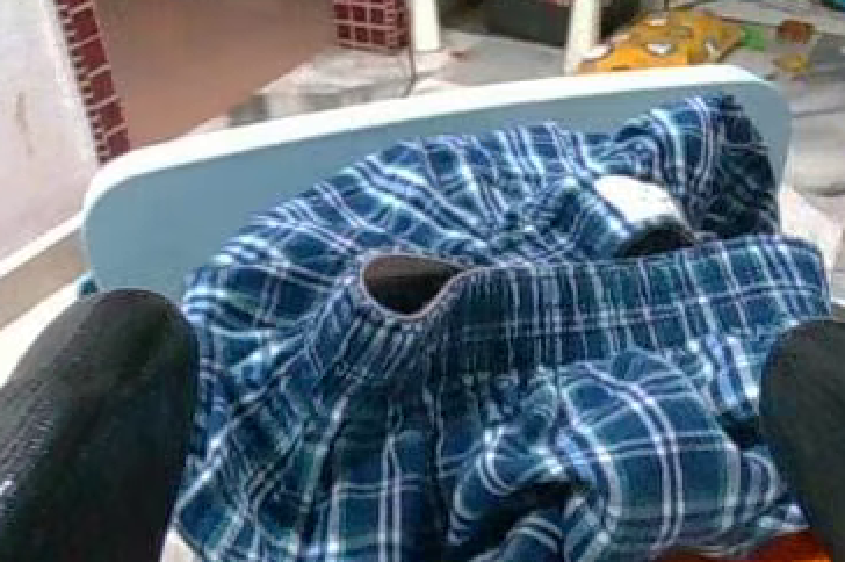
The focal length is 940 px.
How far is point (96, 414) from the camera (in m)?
0.073
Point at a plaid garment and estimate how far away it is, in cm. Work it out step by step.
Pixel: (458, 437)
Edges: (197, 552), (777, 237)
Size in the image = √((777 - 197)² + (552 - 237)²) = 660 px
Actual size ≈ 19.8 cm
Depth = focal length · actual size / size in the image = 940 · 19.8 / 660 = 28.2 cm
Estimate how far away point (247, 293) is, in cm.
28.2
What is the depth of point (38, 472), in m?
0.066
